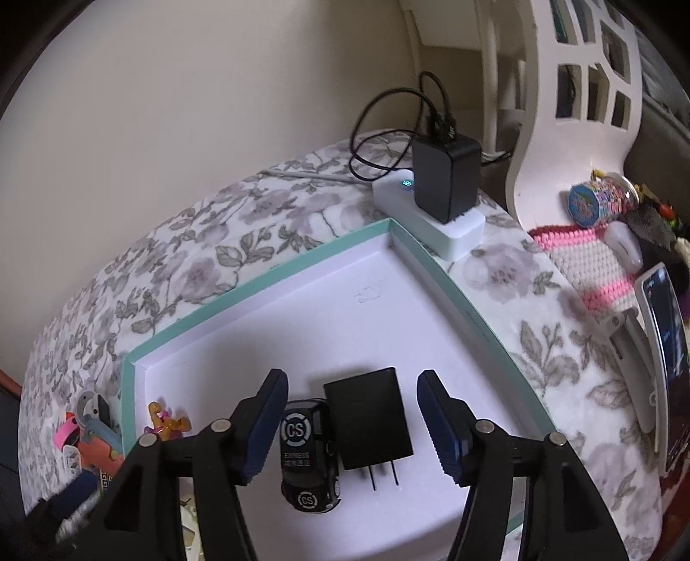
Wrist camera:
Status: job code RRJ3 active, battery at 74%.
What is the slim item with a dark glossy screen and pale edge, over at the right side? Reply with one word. Phone
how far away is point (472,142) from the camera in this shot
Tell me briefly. Roughly 150mm from the viewpoint.
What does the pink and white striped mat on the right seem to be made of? Knitted or crocheted yarn
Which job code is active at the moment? The active job code is RRJ3.
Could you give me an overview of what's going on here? A dark gripper reaches over a white tray with a green rim, where a boxy black item with two metal prongs sits beside a rounded black item. The tray rests on a floral-patterned surface against a plain wall. Small colourful items are gathered to the left, and a white power strip with cables is behind the tray.
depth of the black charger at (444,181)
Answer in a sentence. I'd estimate 166mm.
